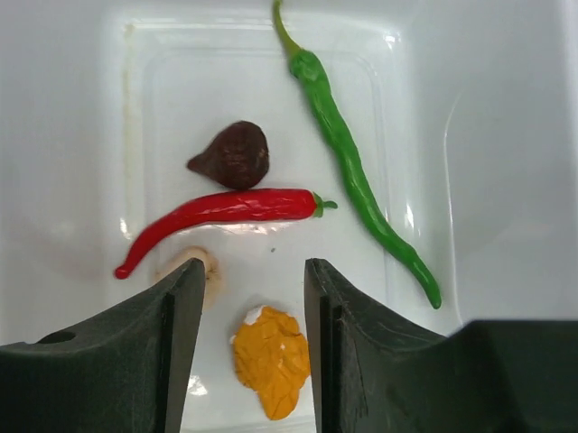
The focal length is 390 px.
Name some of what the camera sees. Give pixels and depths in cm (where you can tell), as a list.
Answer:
- white rectangular plastic tub (506, 135): 26.1 cm
- beige bulb (213, 278)

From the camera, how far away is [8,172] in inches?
6.51

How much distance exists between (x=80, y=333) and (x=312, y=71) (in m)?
0.284

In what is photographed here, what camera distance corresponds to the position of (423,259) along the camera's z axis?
1.102 feet

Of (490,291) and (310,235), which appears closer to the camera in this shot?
(490,291)

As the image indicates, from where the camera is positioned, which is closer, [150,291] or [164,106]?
[150,291]

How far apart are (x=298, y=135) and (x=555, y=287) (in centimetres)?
20.8

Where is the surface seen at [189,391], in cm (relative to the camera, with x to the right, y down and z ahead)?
(-7.8, 13.7, 30.0)

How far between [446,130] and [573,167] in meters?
0.111

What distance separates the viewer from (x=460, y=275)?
0.316 m

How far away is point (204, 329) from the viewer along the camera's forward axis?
0.304 m

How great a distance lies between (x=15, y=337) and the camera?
16.4cm

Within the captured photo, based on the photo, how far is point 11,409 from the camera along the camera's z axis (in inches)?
1.67

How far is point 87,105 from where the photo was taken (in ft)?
0.920

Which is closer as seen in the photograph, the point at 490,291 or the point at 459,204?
the point at 490,291

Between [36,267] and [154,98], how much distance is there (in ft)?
0.553

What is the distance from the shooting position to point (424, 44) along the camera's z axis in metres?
0.333

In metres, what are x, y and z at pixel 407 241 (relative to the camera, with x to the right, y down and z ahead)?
(0.102, 0.021, 0.340)
